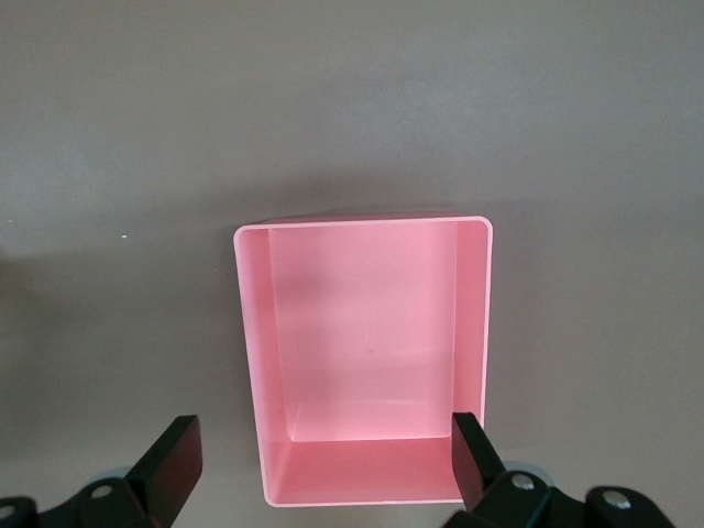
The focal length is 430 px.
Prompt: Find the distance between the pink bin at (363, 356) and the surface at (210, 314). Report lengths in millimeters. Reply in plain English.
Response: Around 196 mm, point to point.

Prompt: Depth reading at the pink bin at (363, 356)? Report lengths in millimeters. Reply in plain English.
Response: 535 mm from the camera.

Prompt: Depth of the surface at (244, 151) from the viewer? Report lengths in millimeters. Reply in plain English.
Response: About 473 mm from the camera.

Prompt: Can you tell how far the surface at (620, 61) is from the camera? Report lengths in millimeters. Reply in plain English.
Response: 444 mm from the camera.

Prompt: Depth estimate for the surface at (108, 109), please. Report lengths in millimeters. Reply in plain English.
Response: That's 463 mm.

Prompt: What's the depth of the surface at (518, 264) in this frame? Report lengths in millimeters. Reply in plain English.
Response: Roughly 502 mm from the viewpoint.

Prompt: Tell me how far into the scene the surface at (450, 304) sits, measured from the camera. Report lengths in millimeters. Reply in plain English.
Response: The surface at (450, 304) sits about 515 mm away.

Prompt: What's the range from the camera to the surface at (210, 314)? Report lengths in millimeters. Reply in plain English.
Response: Depth: 522 mm.

